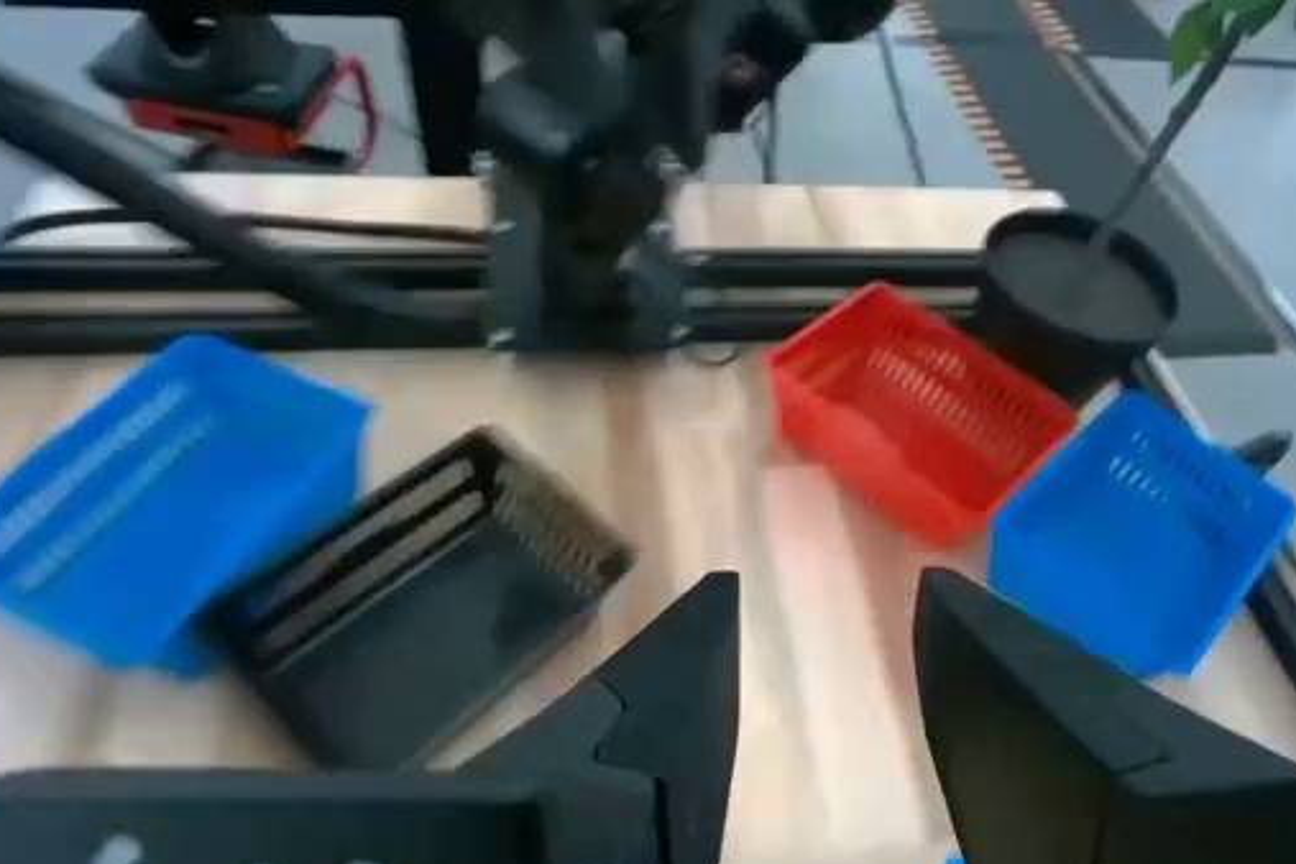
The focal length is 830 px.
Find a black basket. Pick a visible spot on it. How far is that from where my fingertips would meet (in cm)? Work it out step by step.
Where the fingertips would meet: pixel (828, 604), depth ~ 10.9 cm
Black basket: pixel (379, 635), depth ~ 39.6 cm
Ahead = object depth - fingertip depth = 39.6 - 10.9 = 28.7 cm
Right of the fingertips ~ -18.8 cm
Down from the fingertips ~ 6.4 cm
Total distance = sqrt(ahead**2 + right**2 + down**2) = sqrt(28.7**2 + (-18.8)**2 + 6.4**2) = 34.9 cm
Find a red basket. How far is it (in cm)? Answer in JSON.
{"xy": [931, 425], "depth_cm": 52.9}
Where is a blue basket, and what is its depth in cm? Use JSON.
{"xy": [198, 471], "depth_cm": 43.7}
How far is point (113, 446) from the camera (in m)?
0.40
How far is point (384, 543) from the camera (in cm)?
39.7
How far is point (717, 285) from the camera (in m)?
0.57
